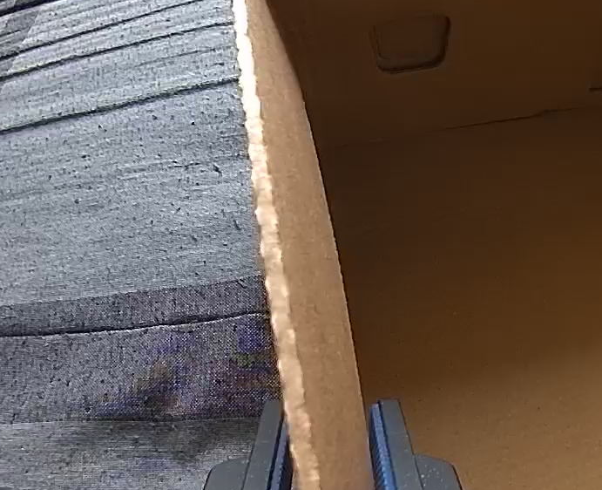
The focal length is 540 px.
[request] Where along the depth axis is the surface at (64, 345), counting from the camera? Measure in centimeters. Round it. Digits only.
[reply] 20
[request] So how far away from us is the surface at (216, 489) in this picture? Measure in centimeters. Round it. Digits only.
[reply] 9
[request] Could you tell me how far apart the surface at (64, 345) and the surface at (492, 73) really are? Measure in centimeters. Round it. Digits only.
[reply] 20
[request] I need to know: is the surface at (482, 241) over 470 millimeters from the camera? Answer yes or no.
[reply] no
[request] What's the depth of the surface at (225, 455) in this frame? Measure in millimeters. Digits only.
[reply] 171
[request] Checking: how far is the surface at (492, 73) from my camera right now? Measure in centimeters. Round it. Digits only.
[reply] 20
